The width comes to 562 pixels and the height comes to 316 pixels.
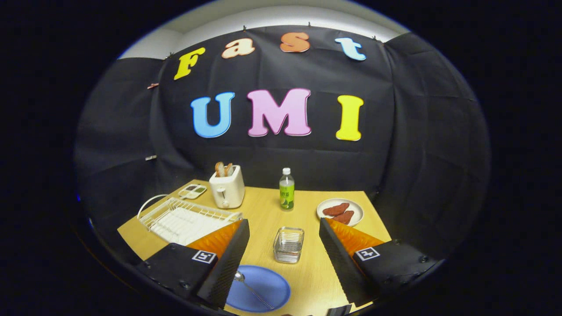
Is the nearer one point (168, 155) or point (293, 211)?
point (293, 211)

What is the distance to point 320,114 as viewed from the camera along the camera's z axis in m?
0.715

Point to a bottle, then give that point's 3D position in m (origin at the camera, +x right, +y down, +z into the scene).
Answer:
(286, 189), at (0.009, 0.114, 0.544)

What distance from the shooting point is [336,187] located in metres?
0.845

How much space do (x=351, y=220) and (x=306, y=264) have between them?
0.881 ft

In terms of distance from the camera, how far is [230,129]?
756 millimetres

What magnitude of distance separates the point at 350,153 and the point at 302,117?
36.5 centimetres

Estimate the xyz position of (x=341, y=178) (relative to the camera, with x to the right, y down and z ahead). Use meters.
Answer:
(0.347, 0.104, 0.827)

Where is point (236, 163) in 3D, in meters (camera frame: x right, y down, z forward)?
(-0.284, -0.003, 0.824)

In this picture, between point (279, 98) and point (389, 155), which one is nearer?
point (279, 98)

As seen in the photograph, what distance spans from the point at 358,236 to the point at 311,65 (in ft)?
2.974

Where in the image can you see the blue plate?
(268, 292)

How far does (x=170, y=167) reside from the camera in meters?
0.887

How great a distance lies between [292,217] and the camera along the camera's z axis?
540mm

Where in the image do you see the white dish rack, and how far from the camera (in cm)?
[185,220], 45.5 cm

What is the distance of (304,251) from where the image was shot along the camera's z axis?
1.184ft

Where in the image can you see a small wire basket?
(288, 244)

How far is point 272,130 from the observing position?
2.451 ft

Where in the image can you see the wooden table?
(307, 272)

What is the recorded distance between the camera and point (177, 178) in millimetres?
924

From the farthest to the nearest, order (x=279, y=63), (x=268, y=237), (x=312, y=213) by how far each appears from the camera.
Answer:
(x=279, y=63), (x=312, y=213), (x=268, y=237)

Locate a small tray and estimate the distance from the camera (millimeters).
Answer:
[192, 191], 690 millimeters

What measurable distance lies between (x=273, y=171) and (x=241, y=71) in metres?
0.726
